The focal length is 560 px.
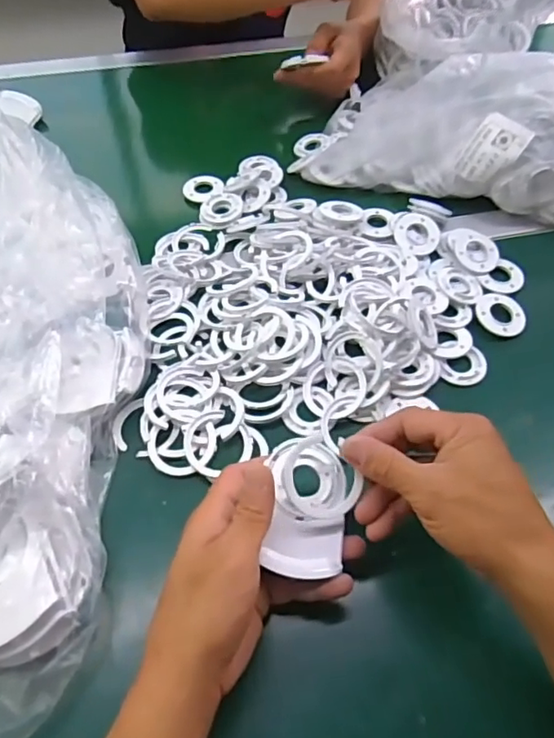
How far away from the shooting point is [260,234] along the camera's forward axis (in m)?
0.546

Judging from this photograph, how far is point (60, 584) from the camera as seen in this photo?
1.167ft

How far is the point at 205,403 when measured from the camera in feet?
1.464

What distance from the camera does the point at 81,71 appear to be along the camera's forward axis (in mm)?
831

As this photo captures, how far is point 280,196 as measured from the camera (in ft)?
1.976

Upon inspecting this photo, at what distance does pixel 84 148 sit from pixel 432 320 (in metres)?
0.677

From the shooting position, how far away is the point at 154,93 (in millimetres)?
892

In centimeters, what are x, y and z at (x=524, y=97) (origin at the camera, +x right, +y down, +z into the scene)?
(24.6, -27.0, 54.0)

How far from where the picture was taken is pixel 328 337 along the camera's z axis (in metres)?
0.474

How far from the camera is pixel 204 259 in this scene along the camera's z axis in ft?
1.768

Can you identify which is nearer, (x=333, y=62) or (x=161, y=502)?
(x=161, y=502)

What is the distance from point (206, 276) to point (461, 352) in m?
0.240

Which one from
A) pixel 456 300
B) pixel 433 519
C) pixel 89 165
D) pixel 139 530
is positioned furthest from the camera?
pixel 89 165

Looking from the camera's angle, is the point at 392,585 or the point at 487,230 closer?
the point at 392,585

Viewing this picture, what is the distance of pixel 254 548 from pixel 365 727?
13.0 centimetres

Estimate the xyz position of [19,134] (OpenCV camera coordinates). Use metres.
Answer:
(-0.223, -0.203, 0.482)

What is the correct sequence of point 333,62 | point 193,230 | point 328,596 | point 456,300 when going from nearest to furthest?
point 328,596, point 456,300, point 193,230, point 333,62

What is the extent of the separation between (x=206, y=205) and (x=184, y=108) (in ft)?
1.402

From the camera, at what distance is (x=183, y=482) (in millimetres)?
419

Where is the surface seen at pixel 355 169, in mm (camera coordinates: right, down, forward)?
(85, -217, 599)

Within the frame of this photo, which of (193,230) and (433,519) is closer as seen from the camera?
(433,519)

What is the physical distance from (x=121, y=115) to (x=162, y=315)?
1.836 ft

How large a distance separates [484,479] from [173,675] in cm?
18.9
